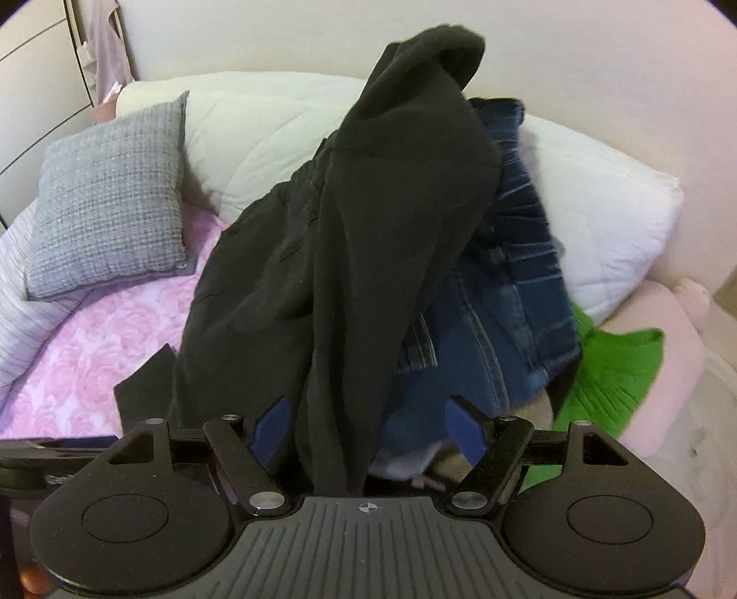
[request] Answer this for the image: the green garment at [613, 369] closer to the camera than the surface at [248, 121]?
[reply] Yes.
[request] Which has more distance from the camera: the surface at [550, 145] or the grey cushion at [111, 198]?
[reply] The grey cushion at [111, 198].
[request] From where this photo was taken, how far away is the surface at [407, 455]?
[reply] 0.209 meters.
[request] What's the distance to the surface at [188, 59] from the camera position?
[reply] 0.662 meters.
